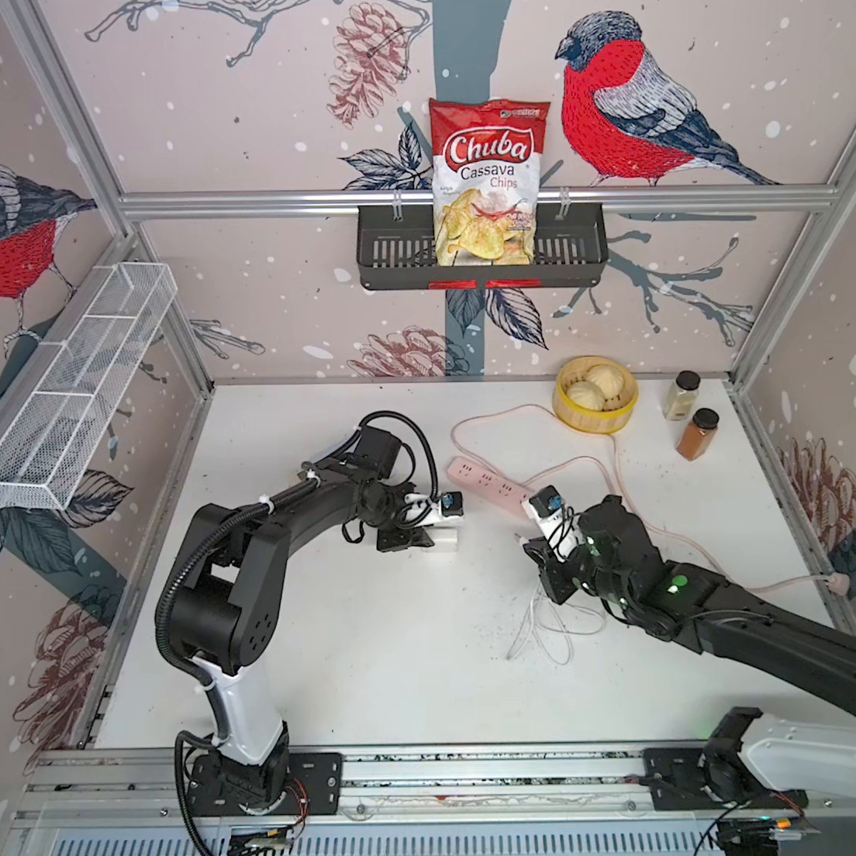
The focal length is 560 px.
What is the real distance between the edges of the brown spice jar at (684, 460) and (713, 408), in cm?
11.0
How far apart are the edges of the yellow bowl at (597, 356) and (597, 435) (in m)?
0.178
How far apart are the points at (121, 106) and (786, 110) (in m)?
1.010
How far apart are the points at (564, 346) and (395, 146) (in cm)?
54.4
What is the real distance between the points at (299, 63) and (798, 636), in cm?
94.5
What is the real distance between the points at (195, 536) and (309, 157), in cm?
67.4
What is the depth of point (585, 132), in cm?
90.6
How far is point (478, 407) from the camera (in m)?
1.193
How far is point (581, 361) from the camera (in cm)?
120.3
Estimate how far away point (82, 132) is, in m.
0.840
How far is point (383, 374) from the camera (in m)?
1.265
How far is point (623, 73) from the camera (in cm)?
83.9
